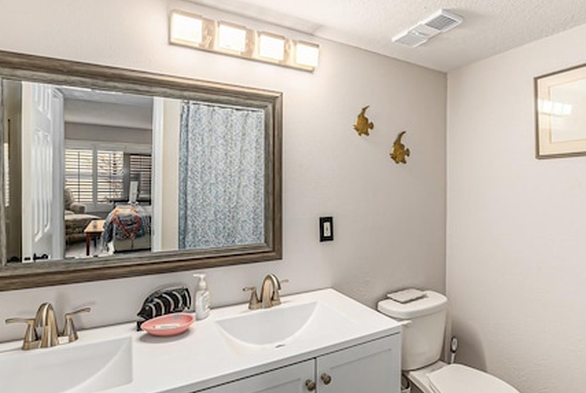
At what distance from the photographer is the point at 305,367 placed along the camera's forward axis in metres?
1.11

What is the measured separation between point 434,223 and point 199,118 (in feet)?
5.50

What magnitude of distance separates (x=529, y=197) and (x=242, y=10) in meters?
1.83

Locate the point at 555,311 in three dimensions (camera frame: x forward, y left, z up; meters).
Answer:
(1.69, -1.40, -0.61)

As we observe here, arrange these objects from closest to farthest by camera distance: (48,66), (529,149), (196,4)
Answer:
(48,66)
(196,4)
(529,149)

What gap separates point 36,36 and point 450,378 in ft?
7.92

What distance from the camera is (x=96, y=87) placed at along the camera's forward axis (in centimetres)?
125

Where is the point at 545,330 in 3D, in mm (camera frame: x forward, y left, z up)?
(1727, -1376, -732)

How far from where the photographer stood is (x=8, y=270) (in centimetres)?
111

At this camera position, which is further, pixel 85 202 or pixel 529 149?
pixel 529 149

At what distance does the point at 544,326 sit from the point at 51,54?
2.64 m

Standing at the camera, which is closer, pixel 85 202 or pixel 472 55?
pixel 85 202

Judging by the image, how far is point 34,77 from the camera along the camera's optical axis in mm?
1146

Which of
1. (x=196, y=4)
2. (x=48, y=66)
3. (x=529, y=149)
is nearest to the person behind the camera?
(x=48, y=66)

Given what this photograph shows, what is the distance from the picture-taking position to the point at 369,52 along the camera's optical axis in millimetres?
1902

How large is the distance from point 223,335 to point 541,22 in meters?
2.08

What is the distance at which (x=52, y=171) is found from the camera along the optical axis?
1178 mm

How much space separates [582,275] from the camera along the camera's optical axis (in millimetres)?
1587

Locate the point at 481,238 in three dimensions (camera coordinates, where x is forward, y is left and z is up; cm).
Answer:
(204, -121, -27)

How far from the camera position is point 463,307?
2133 millimetres

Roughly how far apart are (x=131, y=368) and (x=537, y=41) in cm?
246

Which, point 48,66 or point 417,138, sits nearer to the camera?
point 48,66

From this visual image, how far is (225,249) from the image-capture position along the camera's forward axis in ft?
4.91
